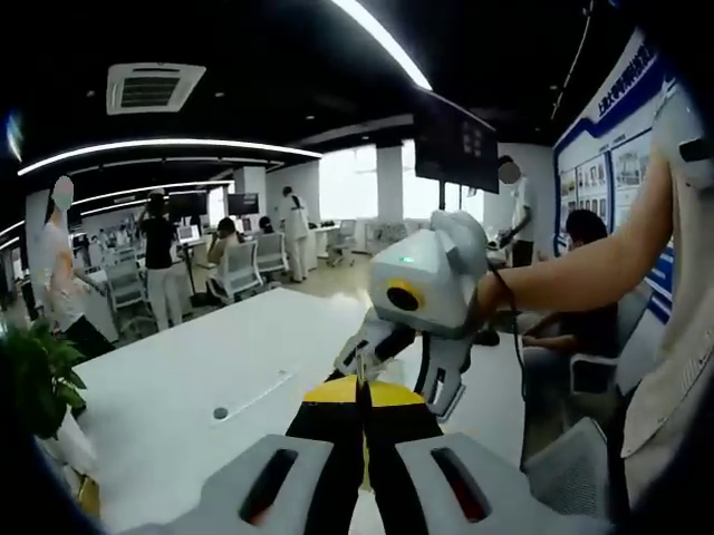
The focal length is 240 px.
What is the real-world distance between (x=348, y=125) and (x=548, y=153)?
13.246 feet

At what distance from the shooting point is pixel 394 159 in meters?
4.89

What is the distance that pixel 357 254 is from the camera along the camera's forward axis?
553.5 cm

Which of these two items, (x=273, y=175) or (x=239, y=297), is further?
(x=273, y=175)

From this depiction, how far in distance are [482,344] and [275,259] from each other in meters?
3.03

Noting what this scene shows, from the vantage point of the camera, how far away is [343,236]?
5042 mm

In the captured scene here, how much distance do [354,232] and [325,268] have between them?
40.84 inches

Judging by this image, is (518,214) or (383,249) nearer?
(518,214)

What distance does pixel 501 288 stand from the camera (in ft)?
0.70

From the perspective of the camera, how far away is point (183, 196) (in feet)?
7.97

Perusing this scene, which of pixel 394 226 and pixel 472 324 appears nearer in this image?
pixel 472 324

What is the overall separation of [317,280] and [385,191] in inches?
102.34

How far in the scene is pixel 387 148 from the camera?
4914 mm

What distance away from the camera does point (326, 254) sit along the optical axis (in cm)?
518.3

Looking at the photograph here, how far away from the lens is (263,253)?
3.01 m

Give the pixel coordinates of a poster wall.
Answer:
[625,123]

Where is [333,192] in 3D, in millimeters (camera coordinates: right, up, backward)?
(-721, 1884, -5704)

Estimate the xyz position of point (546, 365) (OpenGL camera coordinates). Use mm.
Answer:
(844, -448, -766)
